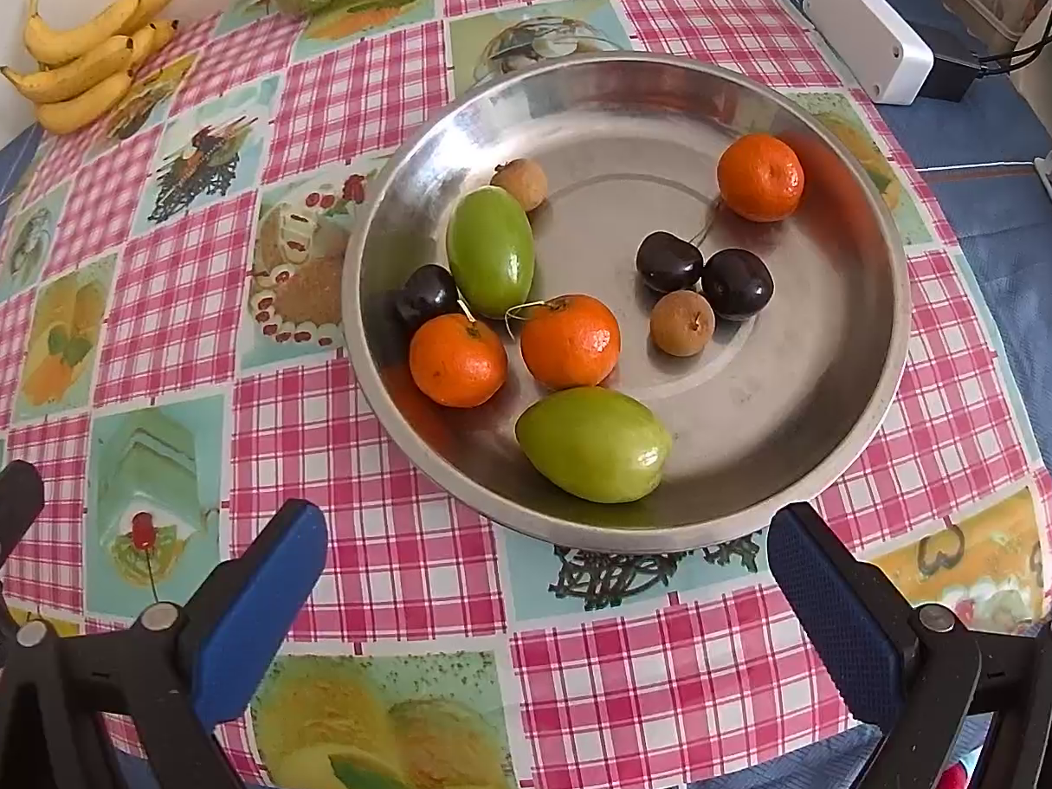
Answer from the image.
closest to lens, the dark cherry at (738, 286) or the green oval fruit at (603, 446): The green oval fruit
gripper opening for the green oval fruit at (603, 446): 3.8 cm
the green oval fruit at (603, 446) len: 5.3 cm
